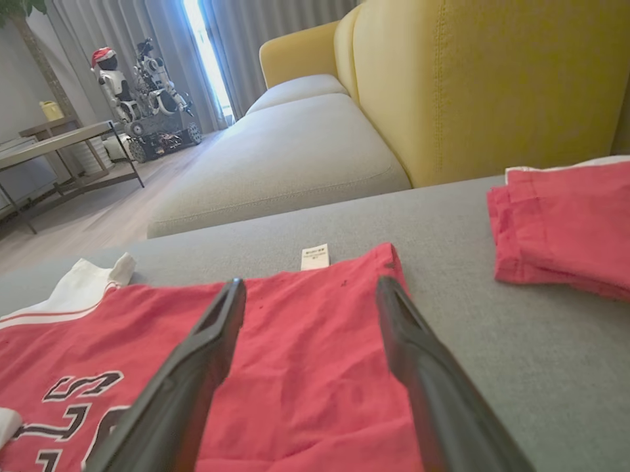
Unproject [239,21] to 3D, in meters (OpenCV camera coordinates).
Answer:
(-0.729, -2.062, 3.220)

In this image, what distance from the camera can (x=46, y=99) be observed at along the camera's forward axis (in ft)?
9.116

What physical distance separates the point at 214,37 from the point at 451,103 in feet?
11.438

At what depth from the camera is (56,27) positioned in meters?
3.134

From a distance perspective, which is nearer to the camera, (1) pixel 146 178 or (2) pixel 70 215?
(2) pixel 70 215

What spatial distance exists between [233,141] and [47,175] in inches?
88.88

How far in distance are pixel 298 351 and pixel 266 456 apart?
0.216ft

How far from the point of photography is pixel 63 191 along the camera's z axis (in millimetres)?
2615

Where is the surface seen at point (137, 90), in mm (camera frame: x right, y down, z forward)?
(-1729, -1422, 3192)

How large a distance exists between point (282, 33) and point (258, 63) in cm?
36.3

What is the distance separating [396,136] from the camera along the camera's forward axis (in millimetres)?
737

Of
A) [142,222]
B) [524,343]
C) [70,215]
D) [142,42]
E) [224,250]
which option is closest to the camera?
[524,343]

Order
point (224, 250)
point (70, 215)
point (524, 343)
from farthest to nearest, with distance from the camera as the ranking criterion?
point (70, 215) > point (224, 250) > point (524, 343)

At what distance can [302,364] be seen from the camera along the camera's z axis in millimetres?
203

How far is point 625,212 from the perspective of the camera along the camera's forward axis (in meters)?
0.209

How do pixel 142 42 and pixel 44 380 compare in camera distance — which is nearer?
pixel 44 380

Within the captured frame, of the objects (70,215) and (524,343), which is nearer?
(524,343)

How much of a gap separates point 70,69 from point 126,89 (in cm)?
56.3

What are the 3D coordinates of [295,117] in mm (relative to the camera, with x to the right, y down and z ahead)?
(-65, -391, 1106)

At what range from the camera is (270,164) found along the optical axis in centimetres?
70.3

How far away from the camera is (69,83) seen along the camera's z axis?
3.090 metres

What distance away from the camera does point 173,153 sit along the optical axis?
10.169 feet

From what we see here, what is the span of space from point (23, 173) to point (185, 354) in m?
2.950
